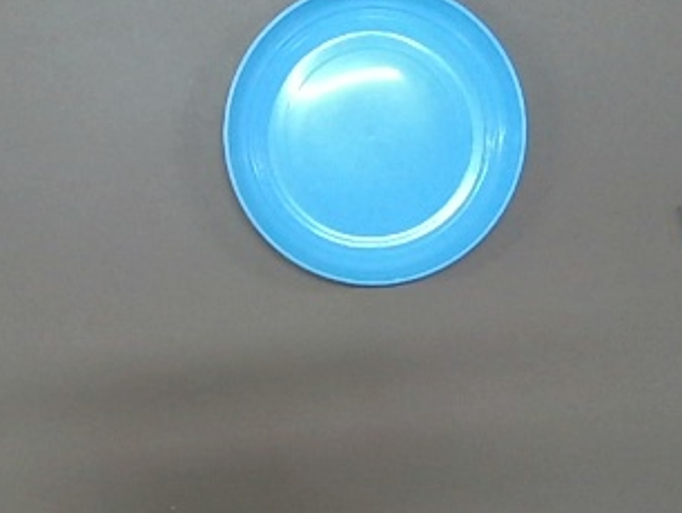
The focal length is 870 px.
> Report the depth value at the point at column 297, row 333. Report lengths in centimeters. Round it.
60 centimeters
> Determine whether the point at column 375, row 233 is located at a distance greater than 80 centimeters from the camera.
no
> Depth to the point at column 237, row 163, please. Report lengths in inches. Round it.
22 inches
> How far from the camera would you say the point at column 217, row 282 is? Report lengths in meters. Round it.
0.59 meters
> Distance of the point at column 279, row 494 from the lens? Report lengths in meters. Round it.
0.61 meters
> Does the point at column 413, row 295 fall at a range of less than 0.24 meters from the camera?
no
